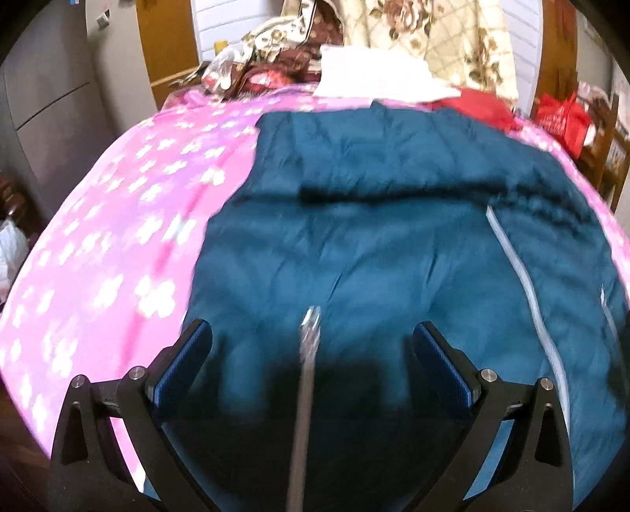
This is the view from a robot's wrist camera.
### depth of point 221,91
68.0 cm

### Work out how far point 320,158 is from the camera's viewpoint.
20.2 cm

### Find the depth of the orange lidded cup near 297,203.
no orange lidded cup in this image

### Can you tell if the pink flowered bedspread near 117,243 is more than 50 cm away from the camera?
no

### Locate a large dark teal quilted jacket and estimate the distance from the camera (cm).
375,243, 17.5 cm

